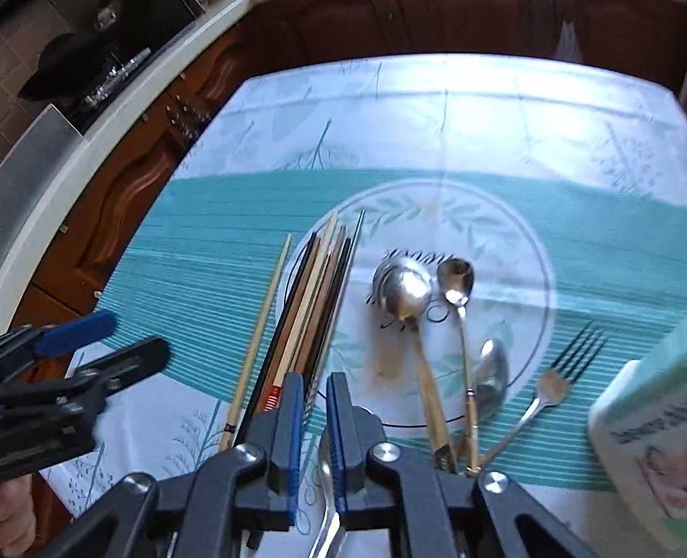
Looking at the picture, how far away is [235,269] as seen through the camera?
308 mm

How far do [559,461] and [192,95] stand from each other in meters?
0.772

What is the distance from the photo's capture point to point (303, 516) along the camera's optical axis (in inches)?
7.35

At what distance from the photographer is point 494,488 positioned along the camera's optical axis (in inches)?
2.50

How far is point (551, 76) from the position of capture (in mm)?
329

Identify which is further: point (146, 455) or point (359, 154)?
point (359, 154)

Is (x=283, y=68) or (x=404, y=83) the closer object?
(x=404, y=83)

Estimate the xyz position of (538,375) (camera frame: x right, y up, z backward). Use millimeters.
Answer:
(122, -58, -192)

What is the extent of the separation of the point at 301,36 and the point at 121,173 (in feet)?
1.978

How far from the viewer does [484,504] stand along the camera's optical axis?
0.060 metres

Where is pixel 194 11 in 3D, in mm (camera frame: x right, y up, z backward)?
(-359, 689, -657)

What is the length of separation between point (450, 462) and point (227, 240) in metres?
0.273

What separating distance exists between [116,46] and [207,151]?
0.537 meters

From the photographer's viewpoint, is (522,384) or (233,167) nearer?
(522,384)

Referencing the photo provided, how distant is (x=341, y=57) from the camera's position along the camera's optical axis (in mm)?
807

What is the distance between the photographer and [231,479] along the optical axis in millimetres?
65

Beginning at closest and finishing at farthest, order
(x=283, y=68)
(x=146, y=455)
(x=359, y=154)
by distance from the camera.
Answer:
(x=146, y=455)
(x=359, y=154)
(x=283, y=68)

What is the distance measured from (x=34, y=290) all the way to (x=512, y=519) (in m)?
0.556

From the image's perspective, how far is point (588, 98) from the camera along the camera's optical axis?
0.967ft

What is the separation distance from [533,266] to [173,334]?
30.1 cm

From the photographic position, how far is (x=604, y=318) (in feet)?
0.631

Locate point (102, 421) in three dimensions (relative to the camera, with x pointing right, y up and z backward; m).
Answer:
(-0.231, -0.138, -0.266)

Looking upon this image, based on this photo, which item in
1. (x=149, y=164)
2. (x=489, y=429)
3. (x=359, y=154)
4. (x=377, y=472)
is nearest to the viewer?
(x=377, y=472)
